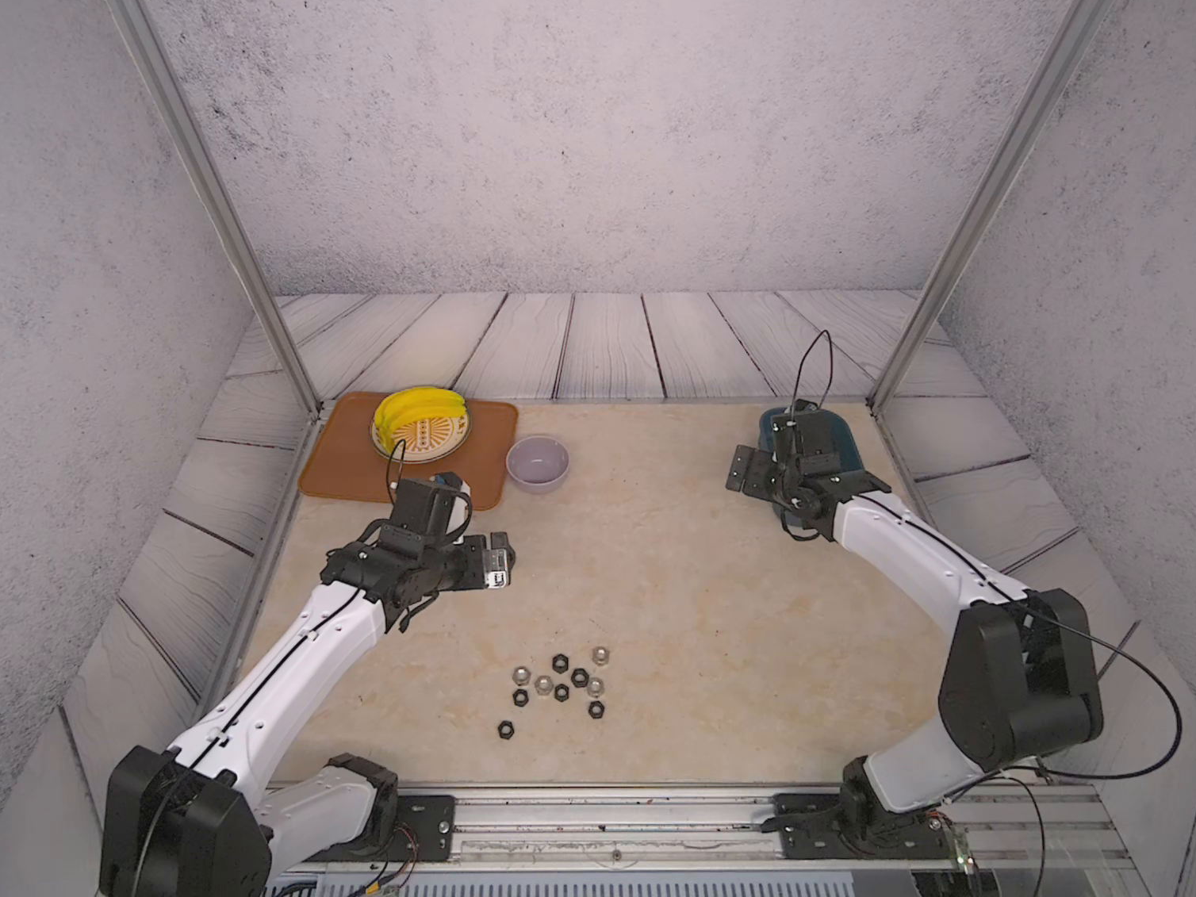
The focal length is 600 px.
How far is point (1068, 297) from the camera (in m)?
0.803
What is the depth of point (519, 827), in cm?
75.7
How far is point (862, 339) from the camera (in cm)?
115.9
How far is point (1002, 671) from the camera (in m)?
0.446
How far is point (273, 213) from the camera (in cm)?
96.0
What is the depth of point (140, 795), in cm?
39.3
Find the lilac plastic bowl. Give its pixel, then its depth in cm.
(535, 464), 109.0 cm
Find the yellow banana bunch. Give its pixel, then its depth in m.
(395, 408), 1.151 m
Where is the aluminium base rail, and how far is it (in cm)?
(715, 823), 75.7 cm
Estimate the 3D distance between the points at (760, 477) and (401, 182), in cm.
69.6
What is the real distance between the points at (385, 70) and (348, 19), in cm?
6.8
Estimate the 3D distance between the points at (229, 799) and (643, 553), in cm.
71.7
